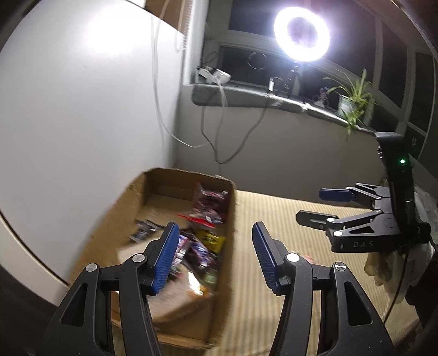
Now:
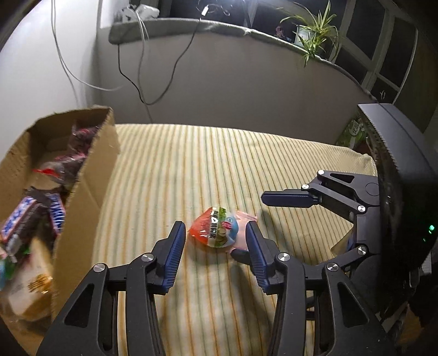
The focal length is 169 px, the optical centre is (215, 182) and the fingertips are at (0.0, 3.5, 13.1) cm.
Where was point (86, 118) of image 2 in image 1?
[206, 182]
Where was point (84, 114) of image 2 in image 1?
[206, 179]
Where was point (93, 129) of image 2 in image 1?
[221, 194]
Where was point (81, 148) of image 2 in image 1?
[207, 204]
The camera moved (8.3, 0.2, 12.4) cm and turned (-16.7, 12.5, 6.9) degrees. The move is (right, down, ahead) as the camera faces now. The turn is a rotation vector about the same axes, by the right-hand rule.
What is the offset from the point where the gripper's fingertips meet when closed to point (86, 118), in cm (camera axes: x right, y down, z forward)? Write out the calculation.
Same point in image 1: (206, 182)
Lens distortion: too large to triangulate
Depth by eye ≈ 15.6 cm
Right of the camera ≈ -16.4 cm
Down from the camera ≈ -8.0 cm
Offset = (right, down, depth) − fingertips = (-16.4, -8.0, 15.6) − (0.0, 3.5, 13.1) = (-16.4, -11.5, 2.5) cm
Between the fingers? no
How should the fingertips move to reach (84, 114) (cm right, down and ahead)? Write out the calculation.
Same point in image 1: (206, 179)
Lens distortion: too large to triangulate
Depth by eye ≈ 15.2 cm
Right of the camera ≈ -16.5 cm
Down from the camera ≈ -8.5 cm
Offset = (right, down, depth) − fingertips = (-16.5, -8.5, 15.2) − (0.0, 3.5, 13.1) = (-16.5, -12.0, 2.1) cm
Between the fingers? no
